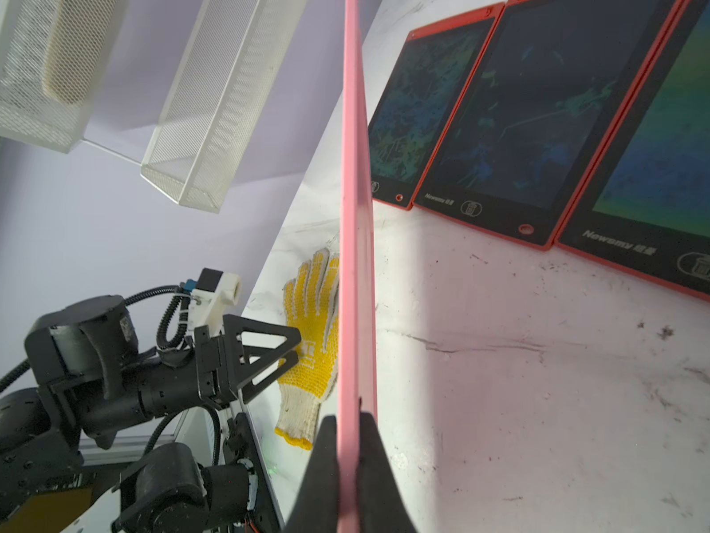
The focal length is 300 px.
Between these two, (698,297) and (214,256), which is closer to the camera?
(698,297)

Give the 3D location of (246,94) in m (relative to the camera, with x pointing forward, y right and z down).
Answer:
(0.370, -0.138, -0.203)

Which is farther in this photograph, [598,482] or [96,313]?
[96,313]

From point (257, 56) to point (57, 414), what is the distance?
1.305ft

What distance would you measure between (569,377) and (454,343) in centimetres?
8.2

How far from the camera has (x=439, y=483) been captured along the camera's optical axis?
0.241m

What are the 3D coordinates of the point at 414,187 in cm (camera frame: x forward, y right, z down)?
(33.7, 6.6, -8.3)

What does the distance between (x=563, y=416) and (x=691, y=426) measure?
0.181 ft

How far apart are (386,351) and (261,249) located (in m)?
0.387

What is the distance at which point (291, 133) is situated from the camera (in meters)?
0.546

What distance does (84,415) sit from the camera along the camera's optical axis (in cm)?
26.6

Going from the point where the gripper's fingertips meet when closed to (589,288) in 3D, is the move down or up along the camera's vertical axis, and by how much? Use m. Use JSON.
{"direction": "up", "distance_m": 0.036}

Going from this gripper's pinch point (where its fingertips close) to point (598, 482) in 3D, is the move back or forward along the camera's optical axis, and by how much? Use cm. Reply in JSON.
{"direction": "forward", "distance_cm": 8.3}

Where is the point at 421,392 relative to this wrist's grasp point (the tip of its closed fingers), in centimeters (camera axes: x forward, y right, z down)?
(17.5, 6.2, 5.5)

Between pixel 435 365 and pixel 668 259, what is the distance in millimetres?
164

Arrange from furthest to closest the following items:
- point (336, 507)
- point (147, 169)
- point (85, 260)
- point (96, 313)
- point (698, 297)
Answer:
point (85, 260), point (147, 169), point (96, 313), point (698, 297), point (336, 507)

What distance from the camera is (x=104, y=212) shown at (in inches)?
17.83

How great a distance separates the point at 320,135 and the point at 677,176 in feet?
1.638

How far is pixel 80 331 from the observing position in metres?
0.246

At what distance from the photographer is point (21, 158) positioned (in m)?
0.383

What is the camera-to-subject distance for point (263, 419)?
437 mm

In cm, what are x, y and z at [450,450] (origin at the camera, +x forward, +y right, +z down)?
(24.1, 7.4, 13.5)

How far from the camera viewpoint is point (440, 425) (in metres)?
0.251

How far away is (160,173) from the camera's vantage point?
420mm

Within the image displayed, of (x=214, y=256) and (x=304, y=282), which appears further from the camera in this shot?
(x=214, y=256)

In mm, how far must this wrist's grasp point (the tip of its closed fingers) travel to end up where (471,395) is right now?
178

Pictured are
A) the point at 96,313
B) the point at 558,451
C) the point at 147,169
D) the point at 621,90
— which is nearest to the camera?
the point at 558,451
